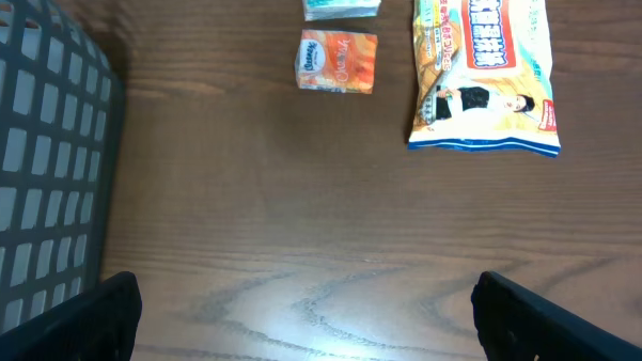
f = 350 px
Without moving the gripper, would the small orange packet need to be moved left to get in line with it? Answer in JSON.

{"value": true}

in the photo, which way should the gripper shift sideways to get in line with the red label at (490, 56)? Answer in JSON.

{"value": "right"}

